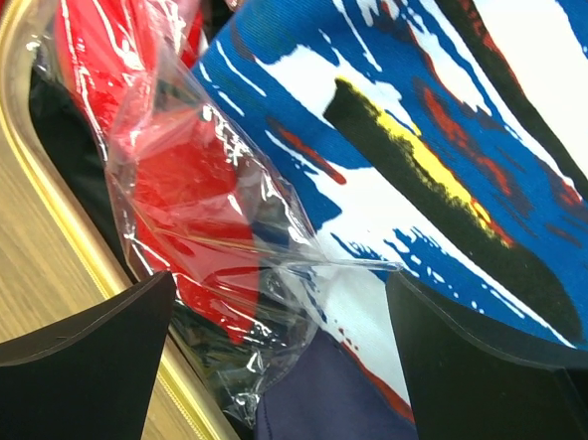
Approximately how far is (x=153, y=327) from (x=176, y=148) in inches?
3.22

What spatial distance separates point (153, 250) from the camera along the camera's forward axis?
7.54 inches

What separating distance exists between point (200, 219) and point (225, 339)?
2.75 inches

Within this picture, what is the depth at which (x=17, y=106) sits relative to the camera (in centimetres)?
24.7

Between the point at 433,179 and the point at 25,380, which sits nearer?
the point at 25,380

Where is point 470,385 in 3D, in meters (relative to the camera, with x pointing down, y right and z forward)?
(0.035, 0.037, 0.080)

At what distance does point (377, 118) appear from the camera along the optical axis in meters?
0.184

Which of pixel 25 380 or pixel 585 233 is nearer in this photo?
pixel 25 380

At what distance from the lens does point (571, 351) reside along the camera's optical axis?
2.86 inches

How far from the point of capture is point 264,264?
0.190 meters

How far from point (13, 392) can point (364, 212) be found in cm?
14.7

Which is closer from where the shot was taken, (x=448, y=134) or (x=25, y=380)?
(x=25, y=380)

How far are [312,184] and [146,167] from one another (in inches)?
3.06

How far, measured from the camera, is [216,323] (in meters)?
0.203

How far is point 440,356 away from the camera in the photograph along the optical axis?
97 mm

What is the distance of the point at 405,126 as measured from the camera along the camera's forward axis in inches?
7.22

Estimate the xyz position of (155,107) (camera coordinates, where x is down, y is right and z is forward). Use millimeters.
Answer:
(-51, -63, 179)

